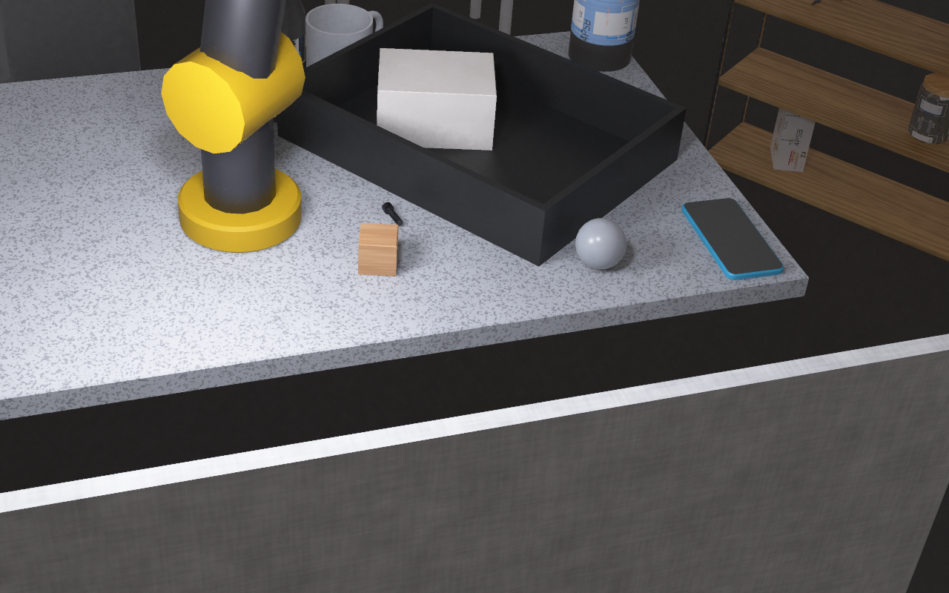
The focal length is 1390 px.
Find the distance between the box at (437, 97) and the cube at (378, 249). Round it. Reply in plain English.
The real-world distance between the box at (437, 97) and the cube at (378, 249) is approximately 1 foot.
What's the camera's distance to the bolt at (391, 213)? Round it. Reply in plain English.
From the lens, the bolt at (391, 213) is about 5 feet away.
Quick one: depth of the box at (437, 97)? Round it. Reply in plain English.
Measured from the camera, the box at (437, 97) is 6 feet away.
Distance of the phone at (732, 239) from the lens? Round it. Reply in plain English.
The depth of the phone at (732, 239) is 5 feet.
Which of these is closer to the viewer: the cube at (378, 249) or the point at (749, 116)? Reply in plain English.
The nearer to the camera, of the cube at (378, 249) and the point at (749, 116), is the cube at (378, 249).
Estimate depth: the point at (318, 28). Round it. Reply in plain English.
Relative to the camera, the point at (318, 28) sits at a depth of 6 feet.
